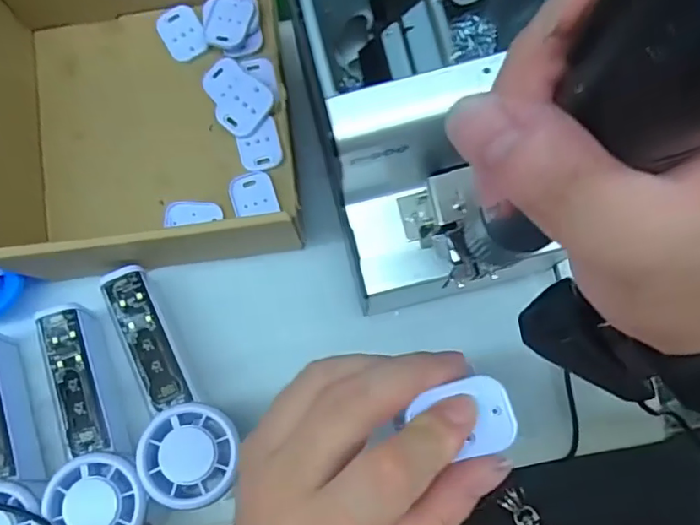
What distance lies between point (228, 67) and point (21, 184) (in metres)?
0.160

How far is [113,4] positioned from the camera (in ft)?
1.327

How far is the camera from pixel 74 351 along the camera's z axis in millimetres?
324

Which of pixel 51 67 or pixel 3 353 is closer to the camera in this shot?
pixel 3 353

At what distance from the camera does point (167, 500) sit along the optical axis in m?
0.274

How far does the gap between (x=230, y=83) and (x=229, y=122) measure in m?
0.027

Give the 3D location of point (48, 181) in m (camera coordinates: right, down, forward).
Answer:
(-0.214, -0.054, 0.381)

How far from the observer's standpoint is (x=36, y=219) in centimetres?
36.1

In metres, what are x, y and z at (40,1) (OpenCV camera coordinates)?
(-0.215, -0.176, 0.389)

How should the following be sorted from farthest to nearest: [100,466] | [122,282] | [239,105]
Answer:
[239,105], [122,282], [100,466]

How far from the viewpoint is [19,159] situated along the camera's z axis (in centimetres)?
36.1

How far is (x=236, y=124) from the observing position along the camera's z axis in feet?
1.253

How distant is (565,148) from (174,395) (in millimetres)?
258

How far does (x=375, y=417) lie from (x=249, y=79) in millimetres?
279

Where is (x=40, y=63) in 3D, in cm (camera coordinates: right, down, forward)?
(-22.6, -14.1, 40.4)

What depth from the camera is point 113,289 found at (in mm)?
334

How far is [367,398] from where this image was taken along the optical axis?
187 millimetres

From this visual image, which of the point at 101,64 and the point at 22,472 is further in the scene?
the point at 101,64

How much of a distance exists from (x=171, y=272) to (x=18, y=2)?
0.211 meters

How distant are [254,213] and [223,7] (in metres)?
0.145

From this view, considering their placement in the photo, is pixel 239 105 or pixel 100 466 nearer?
pixel 100 466

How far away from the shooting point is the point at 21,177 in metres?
0.358

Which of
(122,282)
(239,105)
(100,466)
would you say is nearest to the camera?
(100,466)
